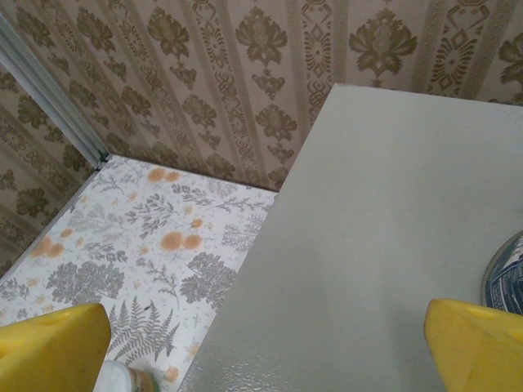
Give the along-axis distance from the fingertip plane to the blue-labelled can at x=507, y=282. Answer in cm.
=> 2.4
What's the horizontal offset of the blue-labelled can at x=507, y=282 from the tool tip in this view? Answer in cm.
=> right by 9.1
